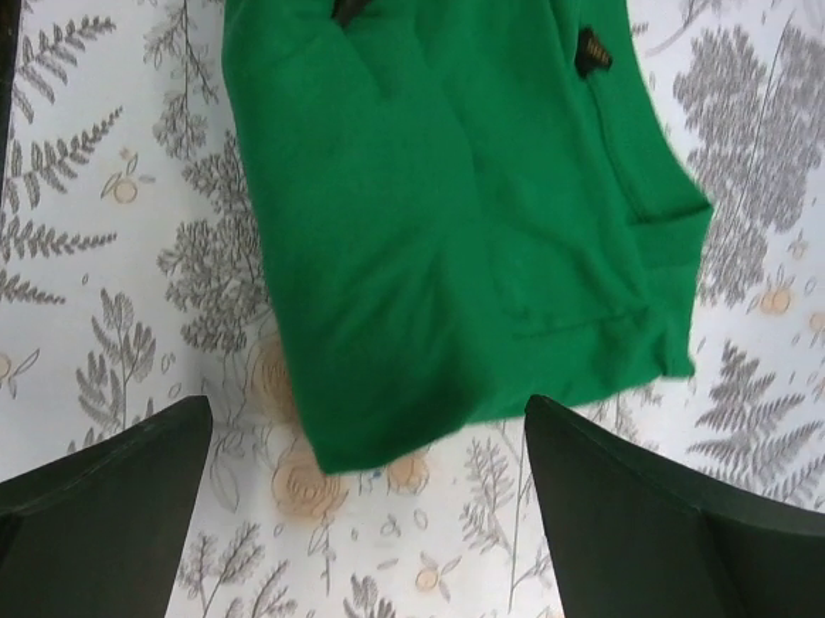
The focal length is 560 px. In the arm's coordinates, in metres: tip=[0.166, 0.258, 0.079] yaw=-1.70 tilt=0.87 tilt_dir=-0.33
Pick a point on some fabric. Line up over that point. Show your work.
Fabric: pixel (435, 533)
Spot straight below the gripper: (349, 397)
Gap right in the picture: about 0.043 m
Gap up in the picture: about -0.062 m
Picture right, in the arm's axes = (cos(yaw), sin(yaw)) = (cos(-1.70), sin(-1.70)) = (-0.129, -0.992)
Picture up, in the arm's axes = (-sin(yaw), cos(yaw)) = (0.992, -0.129)
Move = gap right * picture right + gap up * picture up = 0.043 * (-0.129, -0.992) + (-0.062) * (0.992, -0.129) = (-0.067, -0.035) m
Target = tip + move = (0.166, 0.258) + (-0.067, -0.035) = (0.099, 0.223) m
Length of the move = sqrt((-0.067)^2 + (-0.035)^2) = 0.076 m
Lined up before moving (within 0.02 m)? 0.076 >= 0.02, so no
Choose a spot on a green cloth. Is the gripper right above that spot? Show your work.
Green cloth: pixel (430, 143)
Spot straight below the gripper: (349, 397)
Gap right in the picture: about 0.023 m
Gap up in the picture: about 0.078 m
Picture right, in the arm's axes = (cos(yaw), sin(yaw)) = (cos(-1.70), sin(-1.70)) = (-0.129, -0.992)
Picture up, in the arm's axes = (-sin(yaw), cos(yaw)) = (0.992, -0.129)
Move = gap right * picture right + gap up * picture up = 0.023 * (-0.129, -0.992) + 0.078 * (0.992, -0.129) = (0.074, -0.033) m
Target = tip + move = (0.166, 0.258) + (0.074, -0.033) = (0.240, 0.225) m
Length of the move = sqrt(0.074^2 + (-0.033)^2) = 0.081 m
Lined up (within 0.02 m)? 0.081 >= 0.02, so no
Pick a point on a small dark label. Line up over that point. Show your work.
Small dark label: pixel (593, 55)
Spot straight below the gripper: (349, 397)
Gap right in the picture: about 0.104 m
Gap up in the picture: about 0.130 m
Picture right, in the arm's axes = (cos(yaw), sin(yaw)) = (cos(-1.70), sin(-1.70)) = (-0.129, -0.992)
Picture up, in the arm's axes = (-sin(yaw), cos(yaw)) = (0.992, -0.129)
Move = gap right * picture right + gap up * picture up = 0.104 * (-0.129, -0.992) + 0.130 * (0.992, -0.129) = (0.116, -0.120) m
Target = tip + move = (0.166, 0.258) + (0.116, -0.120) = (0.282, 0.138) m
Length of the move = sqrt(0.116^2 + (-0.120)^2) = 0.167 m
Lined up before moving (within 0.02 m)? 0.167 >= 0.02, so no
